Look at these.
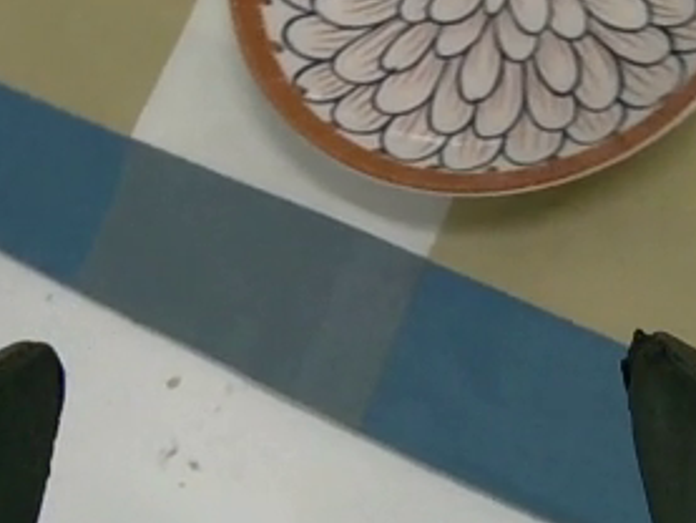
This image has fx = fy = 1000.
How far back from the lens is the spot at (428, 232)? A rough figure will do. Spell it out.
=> thirty-six centimetres
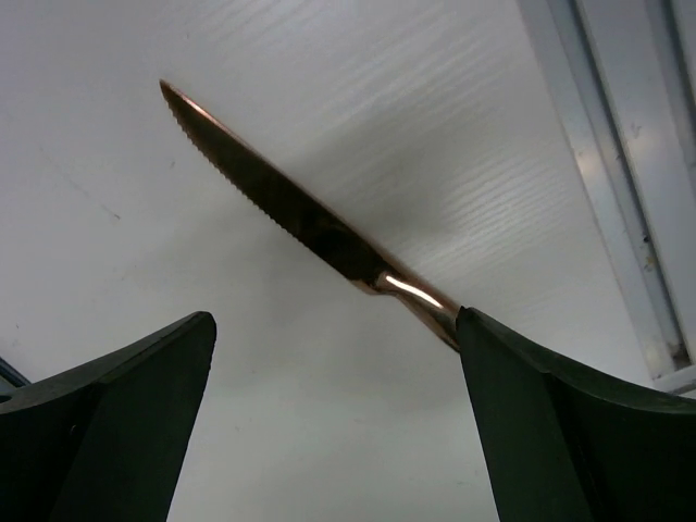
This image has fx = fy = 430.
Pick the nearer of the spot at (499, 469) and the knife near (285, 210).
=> the spot at (499, 469)
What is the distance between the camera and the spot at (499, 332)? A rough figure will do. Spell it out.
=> eleven centimetres
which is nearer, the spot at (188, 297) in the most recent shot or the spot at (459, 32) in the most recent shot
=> the spot at (459, 32) in the most recent shot
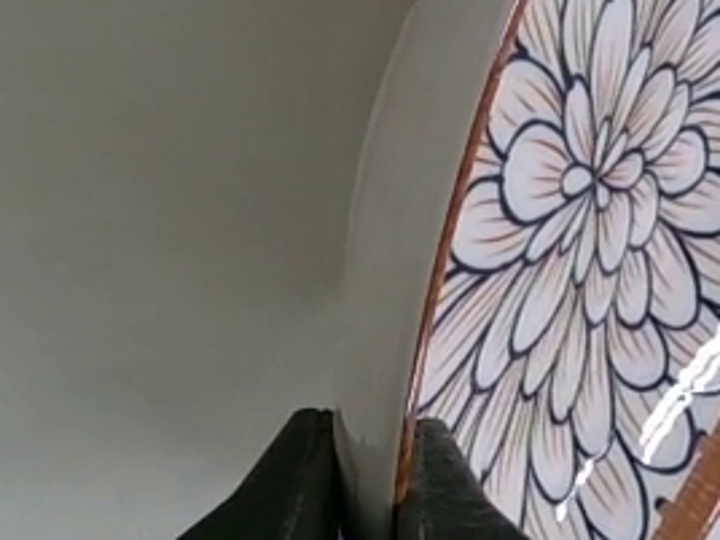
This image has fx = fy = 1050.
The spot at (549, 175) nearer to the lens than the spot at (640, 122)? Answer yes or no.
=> yes
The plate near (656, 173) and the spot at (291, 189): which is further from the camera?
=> the plate near (656, 173)
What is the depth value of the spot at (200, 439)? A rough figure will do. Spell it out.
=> twenty centimetres
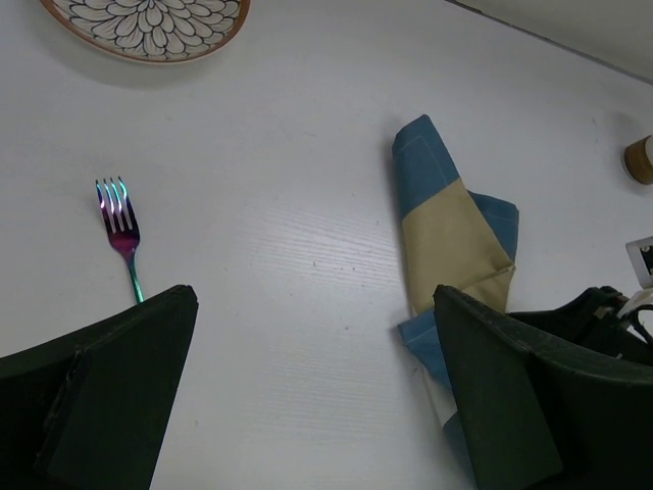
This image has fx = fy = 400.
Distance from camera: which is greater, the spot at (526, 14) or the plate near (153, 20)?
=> the spot at (526, 14)
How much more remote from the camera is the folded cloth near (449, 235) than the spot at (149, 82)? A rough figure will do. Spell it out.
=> six centimetres
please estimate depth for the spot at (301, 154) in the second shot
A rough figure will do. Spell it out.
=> seventeen centimetres
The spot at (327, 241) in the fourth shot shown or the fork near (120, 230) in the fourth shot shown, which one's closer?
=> the fork near (120, 230) in the fourth shot shown
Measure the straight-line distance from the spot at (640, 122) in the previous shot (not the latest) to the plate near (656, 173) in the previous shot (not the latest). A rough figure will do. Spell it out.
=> two centimetres
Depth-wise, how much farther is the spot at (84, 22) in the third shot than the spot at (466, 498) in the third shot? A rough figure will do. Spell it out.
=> five centimetres
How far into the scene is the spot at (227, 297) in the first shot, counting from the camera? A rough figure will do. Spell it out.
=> thirty-nine centimetres
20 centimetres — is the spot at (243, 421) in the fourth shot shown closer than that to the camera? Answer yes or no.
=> no
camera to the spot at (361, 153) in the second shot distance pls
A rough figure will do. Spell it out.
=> seventeen centimetres
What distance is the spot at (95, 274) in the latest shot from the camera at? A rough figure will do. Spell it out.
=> thirty-five centimetres
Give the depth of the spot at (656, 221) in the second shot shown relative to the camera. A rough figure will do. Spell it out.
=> nineteen centimetres
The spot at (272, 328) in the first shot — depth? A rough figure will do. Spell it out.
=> thirty-eight centimetres
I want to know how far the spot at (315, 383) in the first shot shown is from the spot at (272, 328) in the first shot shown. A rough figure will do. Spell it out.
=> three centimetres
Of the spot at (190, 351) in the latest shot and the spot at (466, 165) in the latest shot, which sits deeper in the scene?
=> the spot at (466, 165) in the latest shot
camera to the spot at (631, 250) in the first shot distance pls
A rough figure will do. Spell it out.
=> thirty-four centimetres
